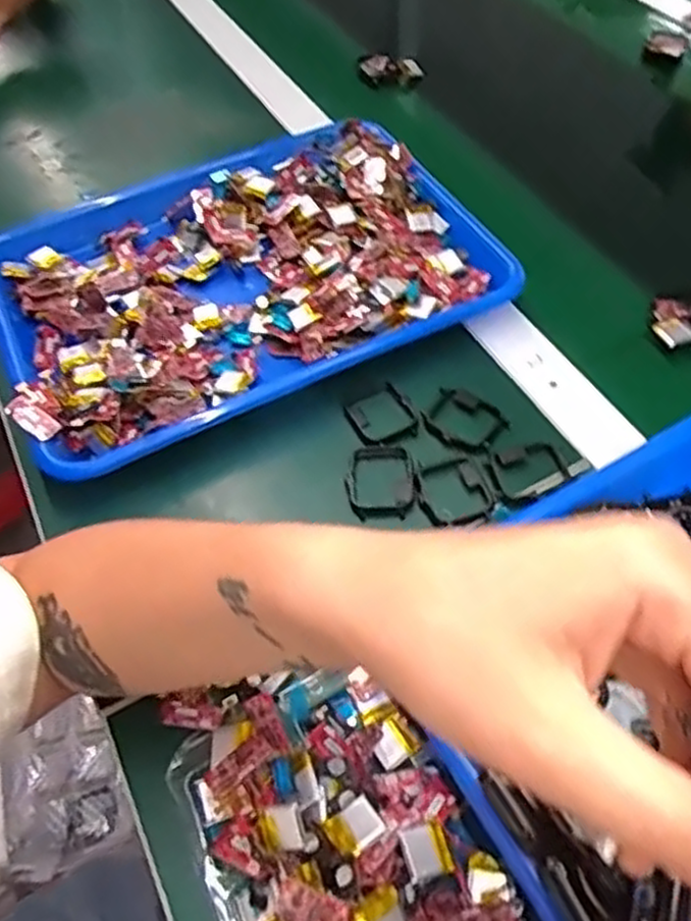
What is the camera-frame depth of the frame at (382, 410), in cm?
46.9
